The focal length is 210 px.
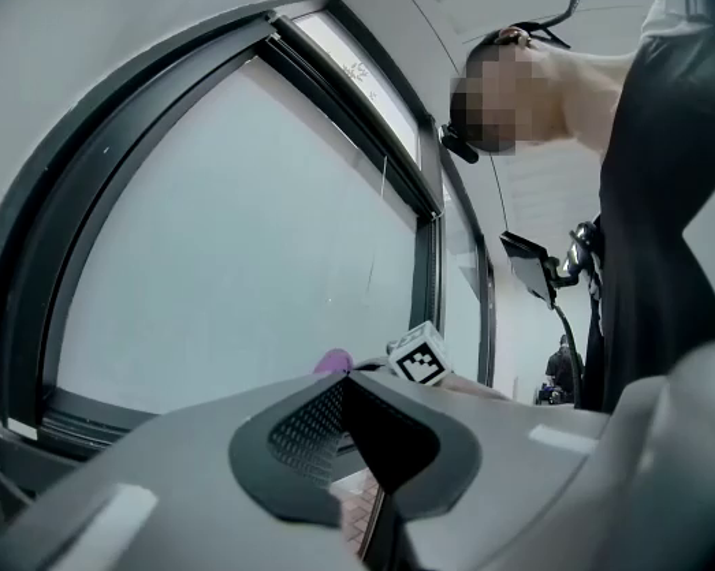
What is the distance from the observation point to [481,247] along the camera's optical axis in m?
2.552

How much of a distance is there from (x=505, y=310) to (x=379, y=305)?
3.348 m

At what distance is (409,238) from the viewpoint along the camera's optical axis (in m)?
0.772

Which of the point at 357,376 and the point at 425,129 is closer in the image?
the point at 357,376

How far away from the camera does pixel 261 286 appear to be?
1.071ft

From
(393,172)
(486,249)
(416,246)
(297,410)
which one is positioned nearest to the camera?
(297,410)

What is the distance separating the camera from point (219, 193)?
269 millimetres

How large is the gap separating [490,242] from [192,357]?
322.8 centimetres

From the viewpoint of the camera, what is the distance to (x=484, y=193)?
1781mm

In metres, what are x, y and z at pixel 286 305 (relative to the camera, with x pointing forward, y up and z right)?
(0.363, -0.037, -0.129)

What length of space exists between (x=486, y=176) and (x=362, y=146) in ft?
5.508

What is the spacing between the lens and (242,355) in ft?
0.964

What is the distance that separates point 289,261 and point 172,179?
0.772ft

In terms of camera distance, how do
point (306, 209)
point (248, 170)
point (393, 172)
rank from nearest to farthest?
point (248, 170) < point (306, 209) < point (393, 172)

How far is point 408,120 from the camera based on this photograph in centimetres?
102.7

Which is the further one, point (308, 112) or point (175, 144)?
point (308, 112)

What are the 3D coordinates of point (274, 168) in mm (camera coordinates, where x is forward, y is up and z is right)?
(345, 226, -160)

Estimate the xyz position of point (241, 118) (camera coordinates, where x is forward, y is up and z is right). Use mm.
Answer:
(285, 314, -216)

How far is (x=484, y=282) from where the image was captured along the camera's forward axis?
96.79 inches

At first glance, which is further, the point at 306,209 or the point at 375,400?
the point at 306,209

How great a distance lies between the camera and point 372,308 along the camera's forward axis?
0.564 meters

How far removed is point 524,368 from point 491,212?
2423 millimetres

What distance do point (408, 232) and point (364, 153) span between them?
0.336m
